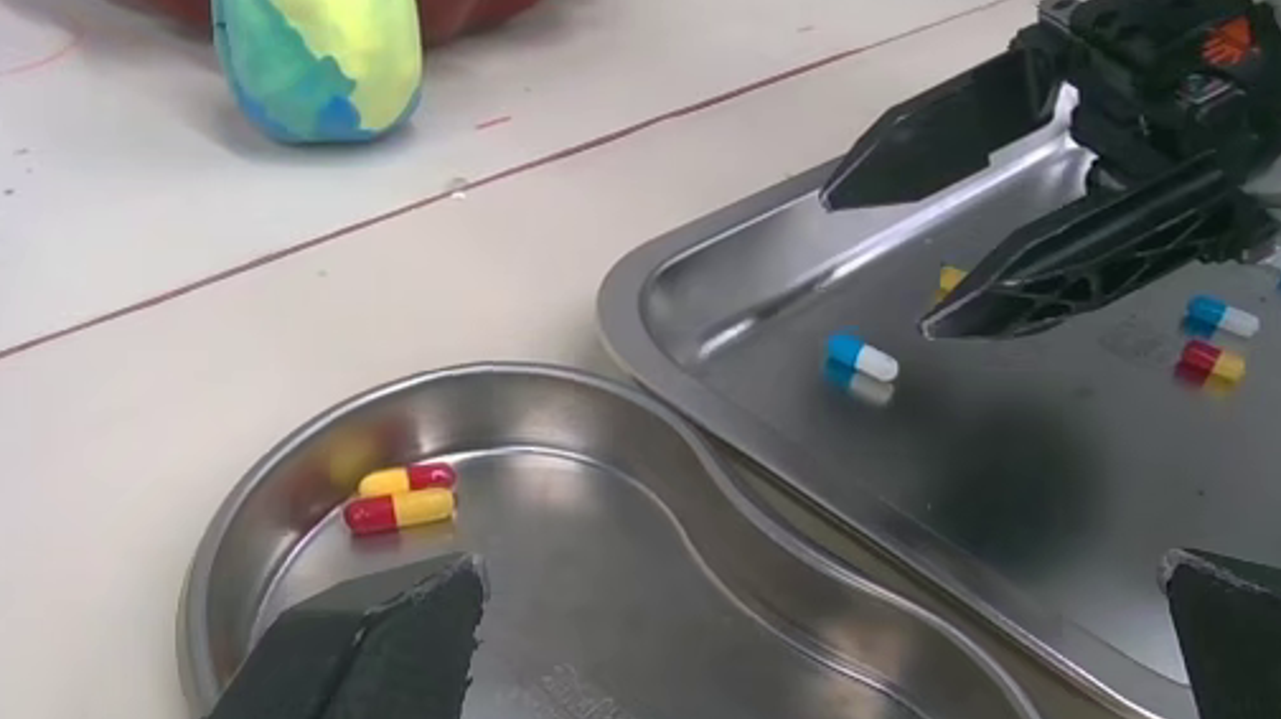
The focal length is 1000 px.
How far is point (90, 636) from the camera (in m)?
0.186
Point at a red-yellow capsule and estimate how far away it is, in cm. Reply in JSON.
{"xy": [372, 517], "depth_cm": 21.5}
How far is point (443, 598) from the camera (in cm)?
8.9
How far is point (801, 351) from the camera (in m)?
0.285
